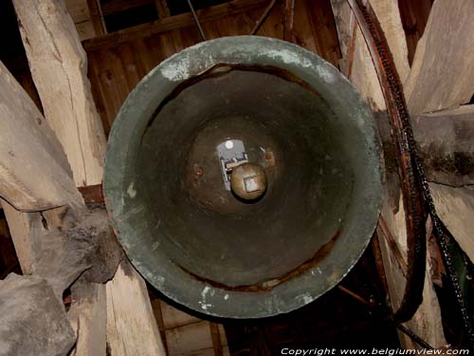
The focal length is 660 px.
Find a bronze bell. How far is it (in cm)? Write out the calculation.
Position in the image: (243, 177)
Edge pixels: (220, 315), (267, 38)
Size in the image = √((267 - 220)² + (315 - 38)²) = 281 px
Physical size ≈ 93.5 cm
Depth = focal length · physical size / size in the image = 660 · 93.5 / 281 = 219.6 cm
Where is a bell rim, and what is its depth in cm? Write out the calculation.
Position in the image: (137, 125)
Edge pixels: (223, 38), (234, 317)
Size in the image = √((234 - 223)² + (317 - 38)²) = 279 px
Physical size ≈ 86.7 cm
Depth = focal length · physical size / size in the image = 660 · 86.7 / 279 = 205.1 cm
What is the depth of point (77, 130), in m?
2.38
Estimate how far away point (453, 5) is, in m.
2.05
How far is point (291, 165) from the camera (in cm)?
254.9
